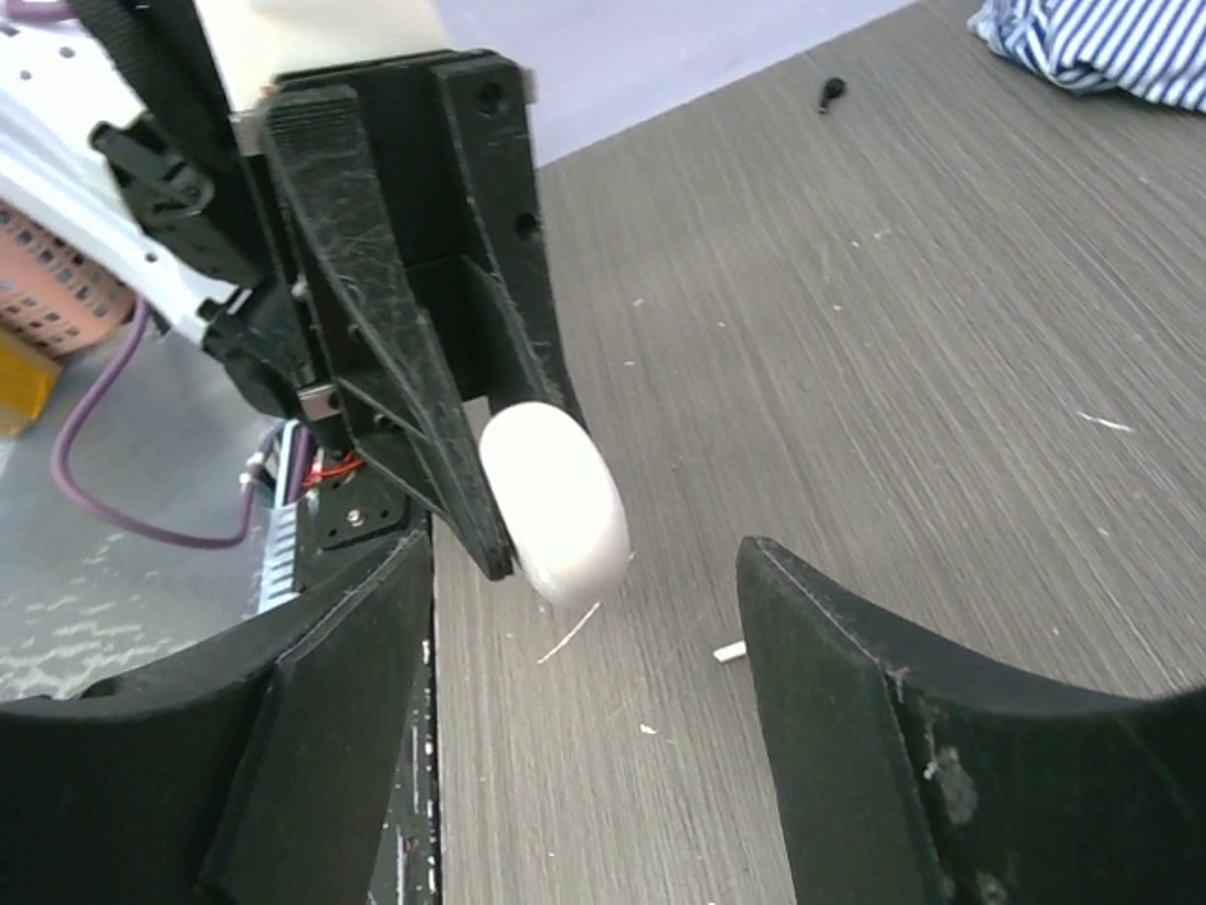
1. please estimate depth for the white earbud seen at x=547, y=470
(in cm) A rough figure will do. Use a full sentence.
The white earbud seen at x=547, y=470 appears at a camera distance of 16 cm.
2. Give me a length estimate for the white earbud seen at x=547, y=470. (in cm) A rough figure will do. Use a full sentence.
The actual length of the white earbud seen at x=547, y=470 is close to 5 cm.
